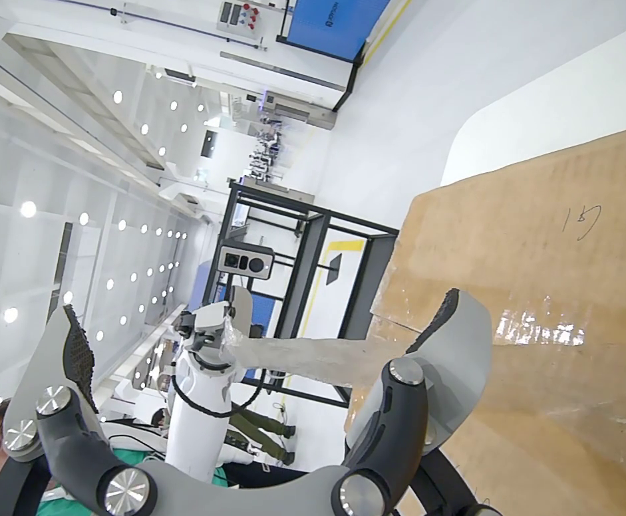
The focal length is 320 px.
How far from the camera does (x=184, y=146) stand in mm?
5391

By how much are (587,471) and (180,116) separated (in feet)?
20.46

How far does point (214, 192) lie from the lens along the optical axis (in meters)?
5.56

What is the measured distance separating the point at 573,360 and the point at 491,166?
1.290 ft

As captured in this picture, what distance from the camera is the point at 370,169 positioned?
2963 mm

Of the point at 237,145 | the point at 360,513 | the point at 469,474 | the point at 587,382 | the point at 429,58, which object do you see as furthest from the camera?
the point at 237,145

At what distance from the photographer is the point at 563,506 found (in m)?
0.12

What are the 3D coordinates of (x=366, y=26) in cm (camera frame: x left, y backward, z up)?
(-58.2, -370.1, 257.0)

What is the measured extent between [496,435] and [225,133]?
5.80 m

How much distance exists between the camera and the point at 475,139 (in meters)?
0.52

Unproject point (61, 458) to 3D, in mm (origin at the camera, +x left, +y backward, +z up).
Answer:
(52, -55, -42)

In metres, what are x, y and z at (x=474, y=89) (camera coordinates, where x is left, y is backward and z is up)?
(-0.833, -1.804, 0.878)

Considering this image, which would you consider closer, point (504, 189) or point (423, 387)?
point (423, 387)

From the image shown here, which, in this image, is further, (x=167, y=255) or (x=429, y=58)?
(x=167, y=255)

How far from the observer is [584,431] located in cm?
12.8

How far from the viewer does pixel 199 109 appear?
5.33 metres

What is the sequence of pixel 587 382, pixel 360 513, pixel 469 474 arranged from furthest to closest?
pixel 469 474 > pixel 587 382 > pixel 360 513

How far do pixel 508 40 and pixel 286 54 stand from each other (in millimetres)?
3078

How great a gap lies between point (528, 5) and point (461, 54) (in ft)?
1.63

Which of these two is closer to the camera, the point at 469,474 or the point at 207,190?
the point at 469,474

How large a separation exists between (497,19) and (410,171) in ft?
2.90

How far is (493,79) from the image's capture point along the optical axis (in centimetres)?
167.5

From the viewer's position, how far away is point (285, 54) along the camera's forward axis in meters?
4.00
